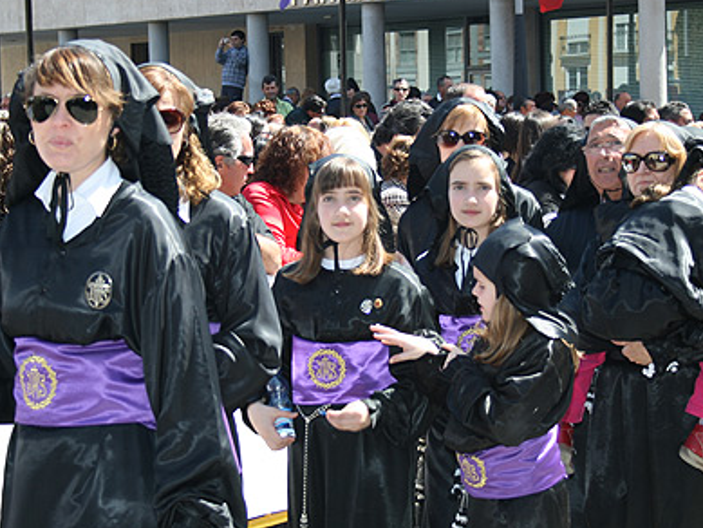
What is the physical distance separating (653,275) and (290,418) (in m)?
1.39

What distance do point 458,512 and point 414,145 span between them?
2231mm

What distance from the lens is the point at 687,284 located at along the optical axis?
4.83 m

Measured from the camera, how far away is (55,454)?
329 cm

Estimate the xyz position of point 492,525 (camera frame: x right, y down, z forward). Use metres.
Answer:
(0.47, 0.88, 4.58)

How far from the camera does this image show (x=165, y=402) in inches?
125

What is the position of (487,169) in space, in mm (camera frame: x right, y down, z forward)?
(508, -356, 5097)

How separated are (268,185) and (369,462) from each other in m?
2.34

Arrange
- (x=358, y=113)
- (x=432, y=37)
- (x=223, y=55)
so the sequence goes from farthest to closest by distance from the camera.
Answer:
1. (x=432, y=37)
2. (x=223, y=55)
3. (x=358, y=113)

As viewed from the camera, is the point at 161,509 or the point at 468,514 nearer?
the point at 161,509

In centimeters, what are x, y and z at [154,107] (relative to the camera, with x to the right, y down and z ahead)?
(-50, -40, 347)

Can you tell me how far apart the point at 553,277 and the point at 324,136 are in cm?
259

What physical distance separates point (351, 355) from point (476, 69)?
77.4 ft

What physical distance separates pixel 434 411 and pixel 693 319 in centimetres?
101

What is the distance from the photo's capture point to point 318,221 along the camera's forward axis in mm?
4923

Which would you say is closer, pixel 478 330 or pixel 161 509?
pixel 161 509

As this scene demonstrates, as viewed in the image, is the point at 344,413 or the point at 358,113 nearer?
the point at 344,413

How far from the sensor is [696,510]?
4.99 m

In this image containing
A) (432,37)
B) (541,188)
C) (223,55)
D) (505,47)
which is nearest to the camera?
(541,188)

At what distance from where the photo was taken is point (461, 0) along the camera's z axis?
81.7 feet

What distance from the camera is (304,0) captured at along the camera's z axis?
83.3 feet

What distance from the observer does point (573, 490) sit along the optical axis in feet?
17.7

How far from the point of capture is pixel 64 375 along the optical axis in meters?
3.28
